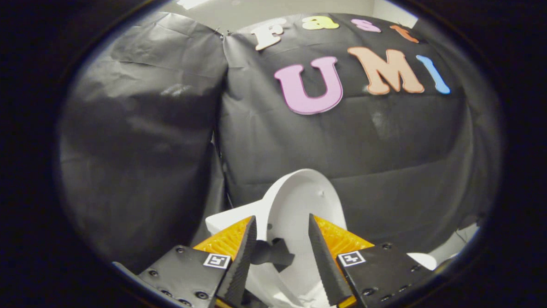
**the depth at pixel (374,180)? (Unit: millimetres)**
Roughly 535 millimetres

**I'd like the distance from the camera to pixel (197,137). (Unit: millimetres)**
Roughly 613 millimetres

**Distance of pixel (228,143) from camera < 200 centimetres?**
Yep

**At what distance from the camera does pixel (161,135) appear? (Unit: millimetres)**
Roughly 422 millimetres

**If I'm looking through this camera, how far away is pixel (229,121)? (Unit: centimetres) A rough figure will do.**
Roughly 78 centimetres

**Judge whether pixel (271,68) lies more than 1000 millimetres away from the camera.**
Nope

